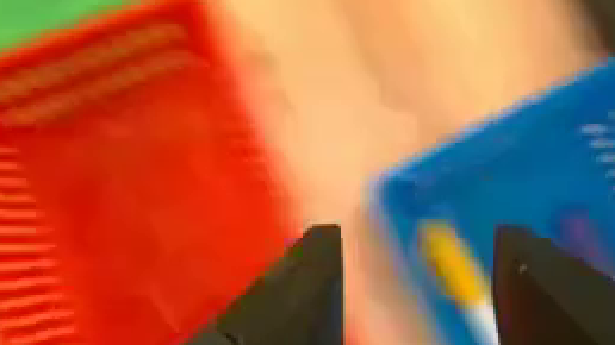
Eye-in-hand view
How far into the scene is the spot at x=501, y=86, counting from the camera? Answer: 0.34 metres.
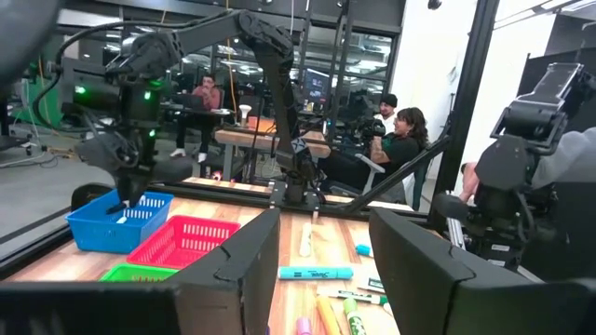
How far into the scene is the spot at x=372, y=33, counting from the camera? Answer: 3.61 metres.
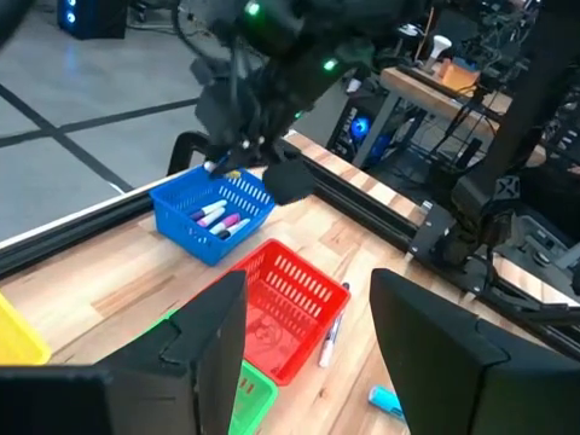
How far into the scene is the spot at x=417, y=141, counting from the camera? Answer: 2.81 metres.
